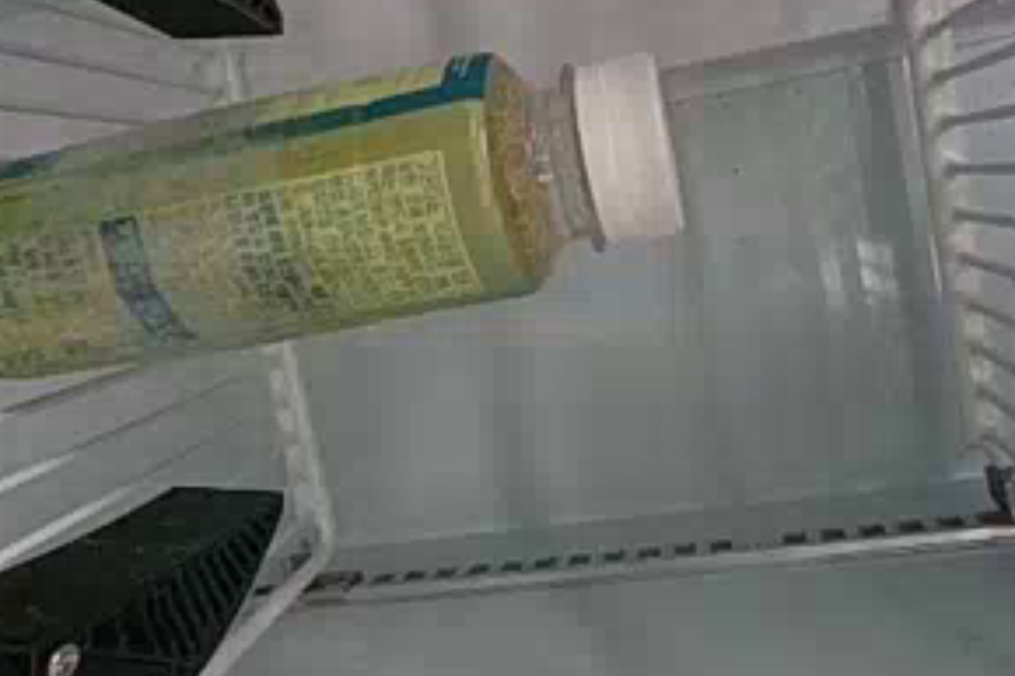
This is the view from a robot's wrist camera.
Query: With x set to the bottle located at column 376, row 201's center column, would img[:, x:] contain the white cap located at column 617, row 92's center?
Result: Yes
Query: If the photo is revealed on screen with an upward wipe, which of the bottle located at column 376, row 201 or the white cap located at column 617, row 92 shows up first?
Result: The bottle
Query: Making a two-panel strip of the white cap located at column 617, row 92 and the bottle located at column 376, row 201 arranged as they are in the photo, which panel goes on the right, the white cap located at column 617, row 92 or the bottle located at column 376, row 201?
Result: The white cap
